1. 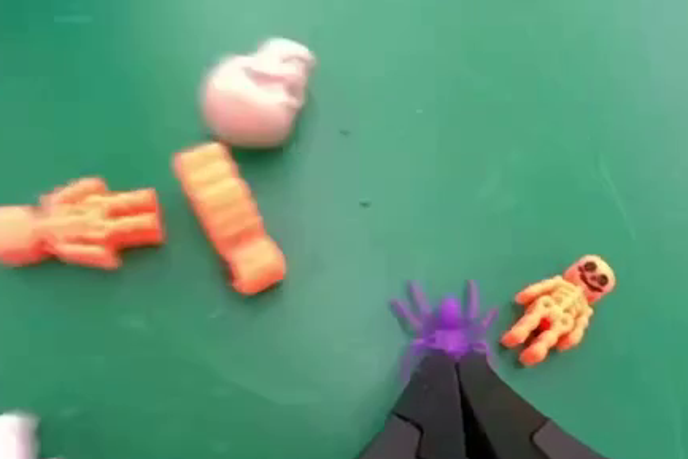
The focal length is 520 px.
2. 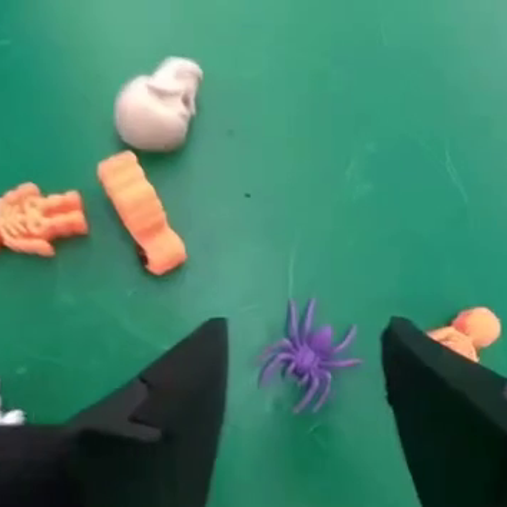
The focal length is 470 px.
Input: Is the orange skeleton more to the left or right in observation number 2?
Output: left
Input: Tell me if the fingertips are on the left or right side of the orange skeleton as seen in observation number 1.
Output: left
